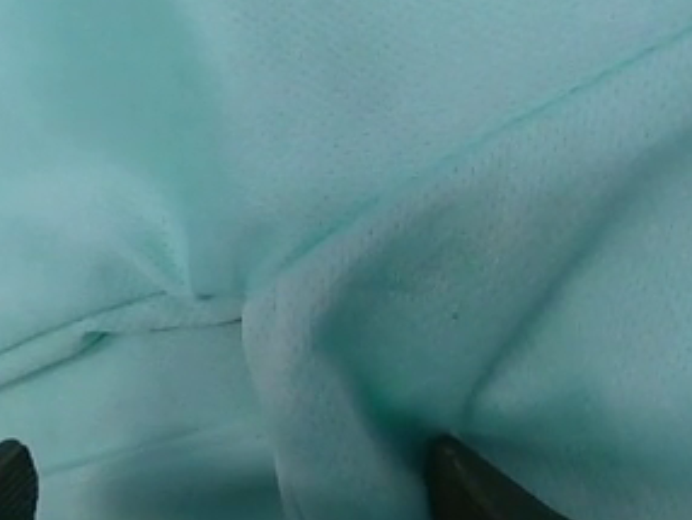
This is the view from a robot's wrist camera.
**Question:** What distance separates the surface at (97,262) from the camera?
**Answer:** Approximately 0.166 m

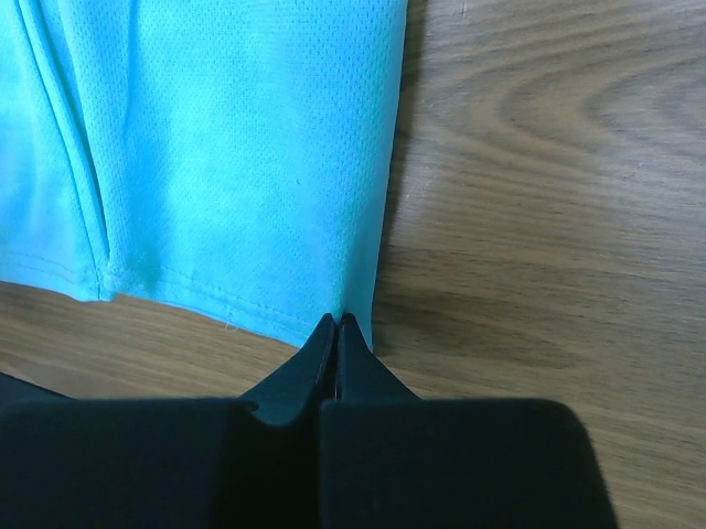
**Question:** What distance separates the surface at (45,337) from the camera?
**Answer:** Approximately 0.266 m

